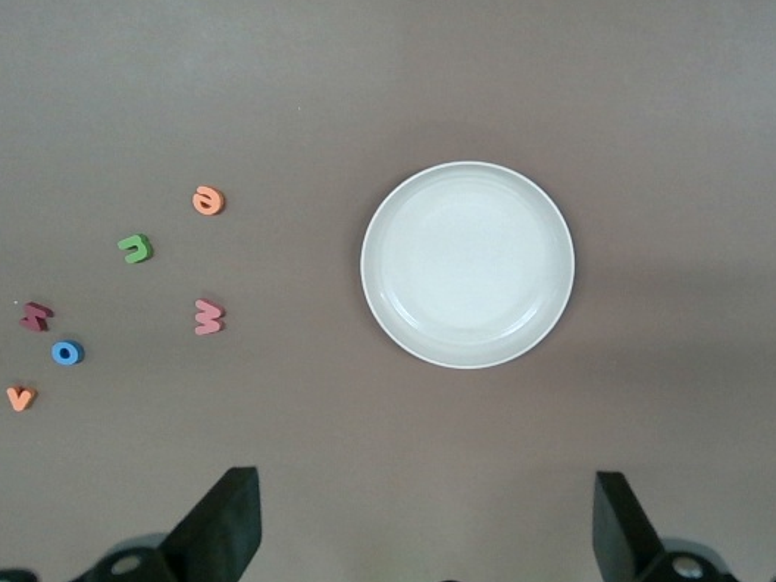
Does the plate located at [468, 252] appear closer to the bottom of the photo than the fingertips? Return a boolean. False
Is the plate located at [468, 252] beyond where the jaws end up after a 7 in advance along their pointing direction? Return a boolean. True
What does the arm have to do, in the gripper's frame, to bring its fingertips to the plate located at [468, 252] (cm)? right by 1.3, up by 3.9, forward by 39.0
